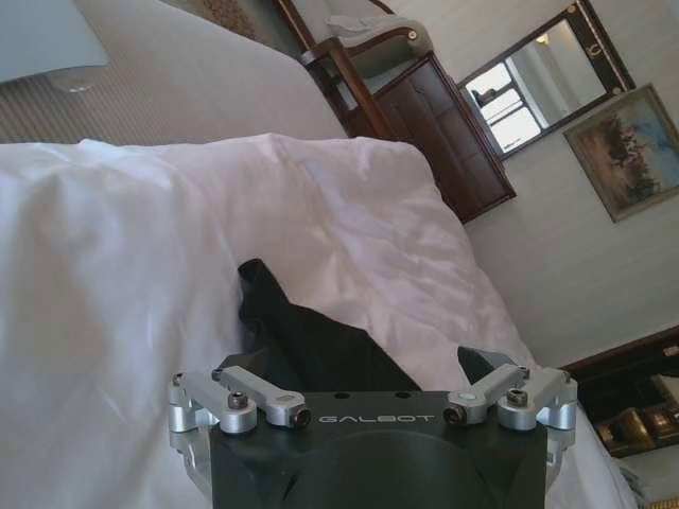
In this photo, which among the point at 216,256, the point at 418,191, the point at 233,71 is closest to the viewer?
the point at 216,256

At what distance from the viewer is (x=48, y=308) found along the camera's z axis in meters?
0.190

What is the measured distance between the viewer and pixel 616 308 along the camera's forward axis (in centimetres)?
334.2

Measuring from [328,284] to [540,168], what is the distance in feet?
10.740

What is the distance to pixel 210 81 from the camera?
853 millimetres

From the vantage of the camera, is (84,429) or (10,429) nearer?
(10,429)

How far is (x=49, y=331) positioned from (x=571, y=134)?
3.609 meters

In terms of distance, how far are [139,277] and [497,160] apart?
118.29 inches

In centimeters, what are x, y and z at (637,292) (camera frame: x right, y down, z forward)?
(232.6, 25.9, 327.3)

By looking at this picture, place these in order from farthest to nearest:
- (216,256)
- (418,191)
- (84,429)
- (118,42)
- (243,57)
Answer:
(418,191) > (243,57) > (118,42) > (216,256) > (84,429)

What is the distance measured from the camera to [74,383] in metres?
0.196

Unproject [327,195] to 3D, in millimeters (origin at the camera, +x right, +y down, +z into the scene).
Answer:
(-22, -94, 615)

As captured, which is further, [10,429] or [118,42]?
[118,42]

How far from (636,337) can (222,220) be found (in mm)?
3974

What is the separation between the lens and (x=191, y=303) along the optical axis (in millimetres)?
268

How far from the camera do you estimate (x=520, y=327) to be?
3608 mm

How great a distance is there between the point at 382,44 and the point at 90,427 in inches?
114.41

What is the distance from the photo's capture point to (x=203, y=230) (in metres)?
0.289

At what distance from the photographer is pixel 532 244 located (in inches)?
134.31

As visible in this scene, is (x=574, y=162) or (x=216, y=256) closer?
(x=216, y=256)

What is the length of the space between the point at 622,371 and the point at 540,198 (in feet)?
5.021

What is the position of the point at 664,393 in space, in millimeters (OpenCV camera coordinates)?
(1726, 721, 2221)

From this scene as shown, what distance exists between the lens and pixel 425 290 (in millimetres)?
804
